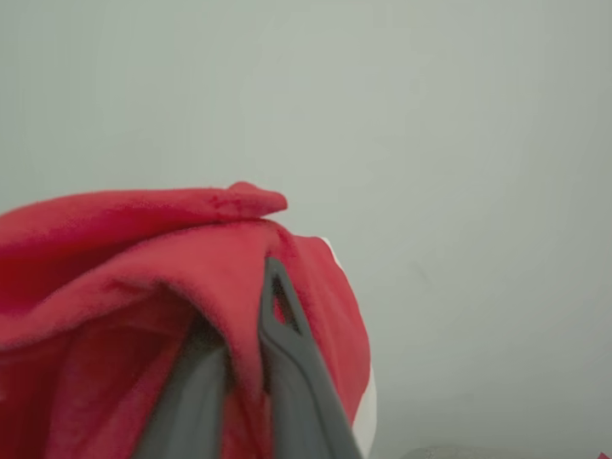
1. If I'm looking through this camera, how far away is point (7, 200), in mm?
664 mm, roughly.
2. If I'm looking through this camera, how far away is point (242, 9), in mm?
570 mm, roughly.
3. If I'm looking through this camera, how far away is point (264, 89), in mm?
592 mm, roughly.
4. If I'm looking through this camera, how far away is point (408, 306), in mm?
644 mm, roughly.
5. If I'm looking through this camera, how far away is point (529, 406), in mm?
664 mm, roughly.
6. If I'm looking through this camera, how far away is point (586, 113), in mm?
561 mm, roughly.
